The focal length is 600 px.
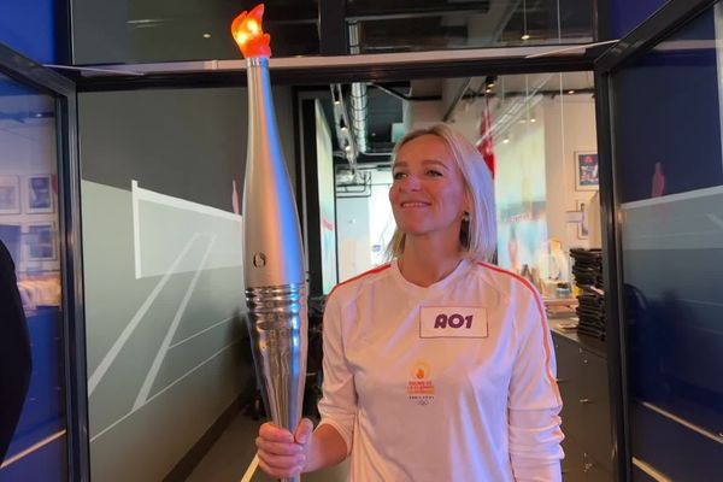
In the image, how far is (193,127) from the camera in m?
4.49

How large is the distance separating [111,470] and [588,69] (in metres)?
2.81

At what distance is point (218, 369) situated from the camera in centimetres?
511

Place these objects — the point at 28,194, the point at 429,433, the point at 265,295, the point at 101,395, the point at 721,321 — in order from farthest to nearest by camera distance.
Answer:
the point at 101,395, the point at 28,194, the point at 721,321, the point at 429,433, the point at 265,295

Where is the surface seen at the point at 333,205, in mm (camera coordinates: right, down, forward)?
(-603, -757, 12797)

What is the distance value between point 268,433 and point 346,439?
1.43 feet

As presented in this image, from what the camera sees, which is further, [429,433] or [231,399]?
[231,399]

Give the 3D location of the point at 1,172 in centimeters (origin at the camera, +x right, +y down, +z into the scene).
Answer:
(-112, -21, 187)

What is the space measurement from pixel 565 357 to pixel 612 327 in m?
0.84

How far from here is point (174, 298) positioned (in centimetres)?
394

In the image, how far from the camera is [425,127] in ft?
4.17

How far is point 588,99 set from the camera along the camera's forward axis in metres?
6.16

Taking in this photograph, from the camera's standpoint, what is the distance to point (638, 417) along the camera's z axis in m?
2.04

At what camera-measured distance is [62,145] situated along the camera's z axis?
2.16 metres

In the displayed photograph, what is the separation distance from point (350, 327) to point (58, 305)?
4.58ft

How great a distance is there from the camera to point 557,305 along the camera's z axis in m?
4.45

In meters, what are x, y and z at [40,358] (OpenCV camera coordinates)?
(-1.09, 0.40, 2.04)

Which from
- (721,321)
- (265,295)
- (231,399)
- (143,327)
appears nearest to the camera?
(265,295)

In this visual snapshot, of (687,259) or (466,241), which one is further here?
(687,259)

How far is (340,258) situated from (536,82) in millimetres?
12025

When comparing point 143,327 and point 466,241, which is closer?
point 466,241

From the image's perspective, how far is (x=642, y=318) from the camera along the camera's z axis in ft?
6.47

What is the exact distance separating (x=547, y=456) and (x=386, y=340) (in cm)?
37
